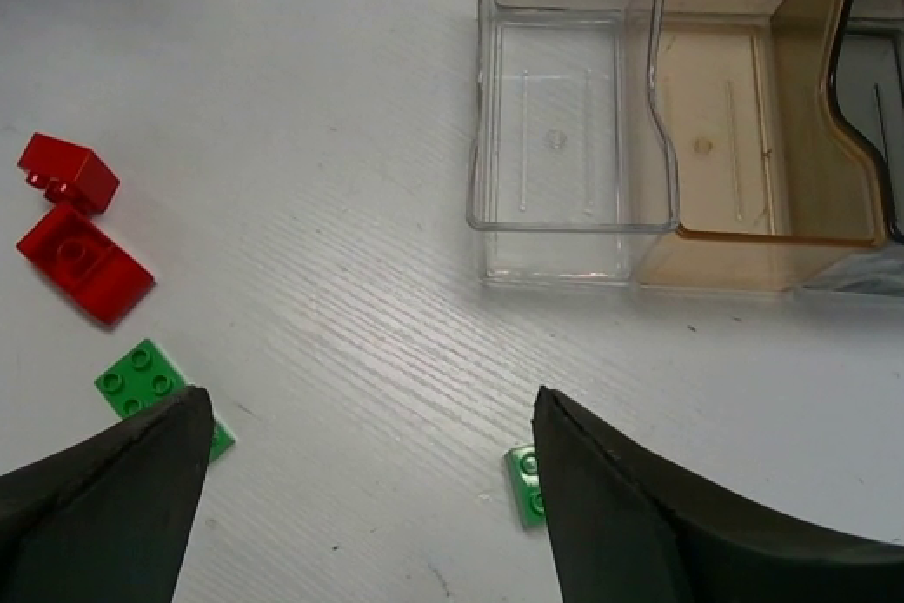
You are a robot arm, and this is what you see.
Query: From the wrist camera's view, on which side of the gripper, right or left, could another object sit while sharing the red lego located at (65, 245)'s side?
(a) left
(b) right
Result: (a) left
Query: Would the red lego located at (65, 245) appear on the left or right if this photo were shown unmirrored?
(a) left
(b) right
Result: (a) left
